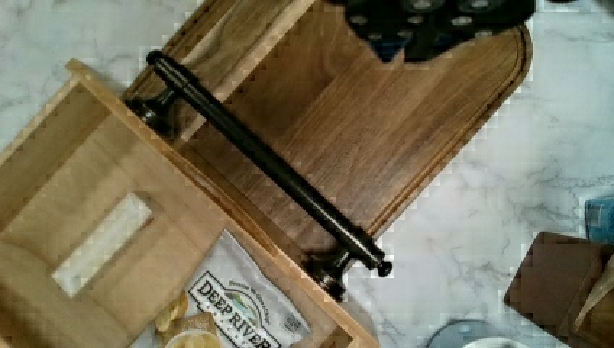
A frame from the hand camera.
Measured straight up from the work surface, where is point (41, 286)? Approx. 2.8 centimetres
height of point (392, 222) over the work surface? Approx. 2.4 centimetres
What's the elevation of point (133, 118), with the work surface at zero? Approx. 11.5 centimetres
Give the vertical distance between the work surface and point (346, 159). Approx. 1.7 centimetres
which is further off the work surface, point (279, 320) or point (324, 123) Point (279, 320)
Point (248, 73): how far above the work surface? Approx. 1.6 centimetres
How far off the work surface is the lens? Approx. 49.2 centimetres
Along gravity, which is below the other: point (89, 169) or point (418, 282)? Point (418, 282)
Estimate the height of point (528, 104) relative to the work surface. Approx. 0.0 centimetres
